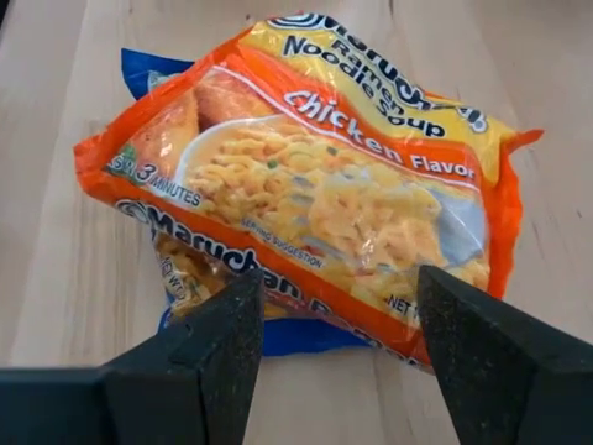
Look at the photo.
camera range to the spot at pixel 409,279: 4.1 inches
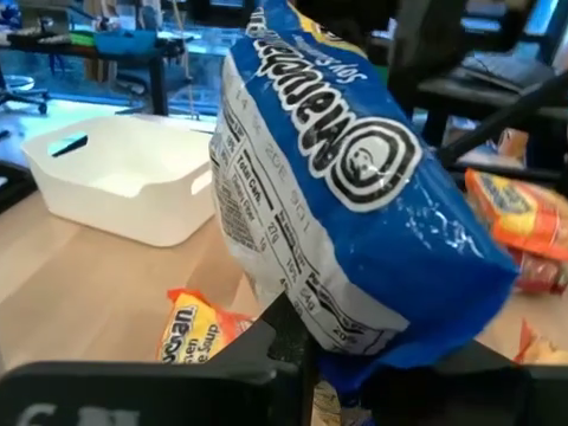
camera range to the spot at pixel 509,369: 1.5 inches
